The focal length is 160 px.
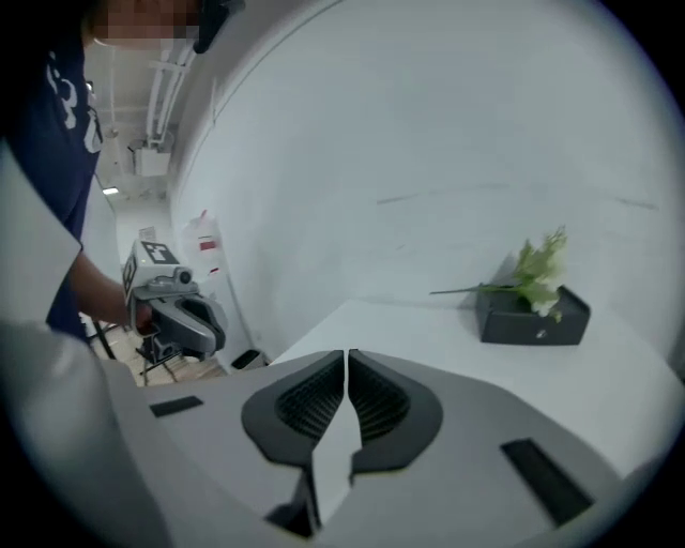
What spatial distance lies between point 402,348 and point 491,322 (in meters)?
0.185

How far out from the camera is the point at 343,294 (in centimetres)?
59.2

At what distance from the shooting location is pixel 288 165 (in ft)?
1.849

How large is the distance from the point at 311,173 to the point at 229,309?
1.176 meters

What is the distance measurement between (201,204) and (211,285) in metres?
0.872

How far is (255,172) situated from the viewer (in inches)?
26.78

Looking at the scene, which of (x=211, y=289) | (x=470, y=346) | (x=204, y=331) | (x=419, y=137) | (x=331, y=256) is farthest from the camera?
(x=211, y=289)

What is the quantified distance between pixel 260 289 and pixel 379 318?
0.752 m

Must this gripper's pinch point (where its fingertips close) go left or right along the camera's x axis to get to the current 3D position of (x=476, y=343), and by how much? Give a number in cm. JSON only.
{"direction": "right", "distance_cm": 28.2}

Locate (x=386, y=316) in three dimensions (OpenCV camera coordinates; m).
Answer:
(0.121, 0.127, 0.443)

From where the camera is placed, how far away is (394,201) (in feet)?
1.364

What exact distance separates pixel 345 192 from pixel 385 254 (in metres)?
0.233

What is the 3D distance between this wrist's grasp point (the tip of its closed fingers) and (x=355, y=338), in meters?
0.287

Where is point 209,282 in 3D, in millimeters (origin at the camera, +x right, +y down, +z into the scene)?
(-1009, 79, 1010)

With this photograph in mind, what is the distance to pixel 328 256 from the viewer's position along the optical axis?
1.904 feet

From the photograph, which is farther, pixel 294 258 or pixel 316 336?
pixel 294 258

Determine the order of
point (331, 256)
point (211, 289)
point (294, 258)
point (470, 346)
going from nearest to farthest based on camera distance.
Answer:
point (470, 346) < point (331, 256) < point (294, 258) < point (211, 289)

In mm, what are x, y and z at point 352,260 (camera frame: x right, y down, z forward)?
(28, -36, 534)

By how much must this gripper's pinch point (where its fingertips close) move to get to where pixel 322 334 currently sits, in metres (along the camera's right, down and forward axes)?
(-0.049, 0.111, 0.297)

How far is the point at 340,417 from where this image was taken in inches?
7.56

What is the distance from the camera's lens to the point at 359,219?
1.588 ft

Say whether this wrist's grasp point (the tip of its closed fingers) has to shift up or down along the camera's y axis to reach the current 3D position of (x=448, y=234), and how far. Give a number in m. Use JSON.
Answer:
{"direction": "up", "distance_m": 0.146}

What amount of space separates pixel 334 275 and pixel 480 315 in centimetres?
45.8

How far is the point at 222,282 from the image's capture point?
3.559ft

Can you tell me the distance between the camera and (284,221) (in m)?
0.650

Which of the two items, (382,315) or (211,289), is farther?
(211,289)

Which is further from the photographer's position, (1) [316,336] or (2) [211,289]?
(2) [211,289]
